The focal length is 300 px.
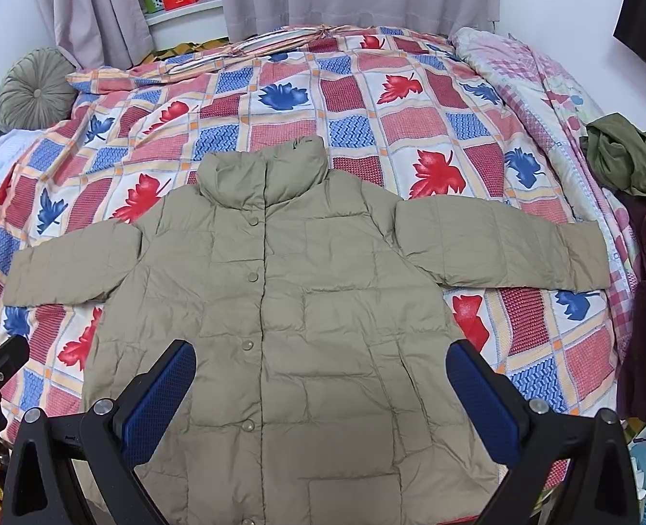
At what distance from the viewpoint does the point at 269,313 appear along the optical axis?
388 mm

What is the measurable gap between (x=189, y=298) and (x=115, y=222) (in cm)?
23.9

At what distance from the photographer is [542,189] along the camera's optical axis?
503mm

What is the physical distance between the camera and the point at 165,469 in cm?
25.9

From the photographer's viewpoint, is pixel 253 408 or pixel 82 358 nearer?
pixel 253 408

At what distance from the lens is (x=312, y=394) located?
0.325 meters

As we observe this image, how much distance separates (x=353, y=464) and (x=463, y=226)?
1.209ft

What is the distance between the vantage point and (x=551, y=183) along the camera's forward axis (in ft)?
1.675

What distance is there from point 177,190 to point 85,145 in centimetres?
44.3

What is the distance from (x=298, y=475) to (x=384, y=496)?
0.098 m

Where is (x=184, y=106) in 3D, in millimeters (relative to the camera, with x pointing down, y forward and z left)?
(-397, 626, 353)

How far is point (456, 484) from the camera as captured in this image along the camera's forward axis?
24.6 cm

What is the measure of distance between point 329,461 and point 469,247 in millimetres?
344

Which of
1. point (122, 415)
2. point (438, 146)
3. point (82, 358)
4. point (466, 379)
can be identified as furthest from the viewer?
point (438, 146)

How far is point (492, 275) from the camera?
14.81 inches

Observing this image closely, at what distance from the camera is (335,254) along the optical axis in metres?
0.429

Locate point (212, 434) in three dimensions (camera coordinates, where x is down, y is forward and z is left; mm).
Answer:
(202, 290, 129)

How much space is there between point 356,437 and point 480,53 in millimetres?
1109

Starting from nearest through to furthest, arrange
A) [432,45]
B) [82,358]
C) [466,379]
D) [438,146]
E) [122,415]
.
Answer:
[122,415]
[466,379]
[82,358]
[438,146]
[432,45]

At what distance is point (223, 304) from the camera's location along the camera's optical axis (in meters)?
0.393

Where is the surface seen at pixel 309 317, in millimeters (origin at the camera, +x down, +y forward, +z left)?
(72, 383, 18)

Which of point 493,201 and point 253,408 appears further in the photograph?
point 493,201

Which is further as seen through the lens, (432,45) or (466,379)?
(432,45)
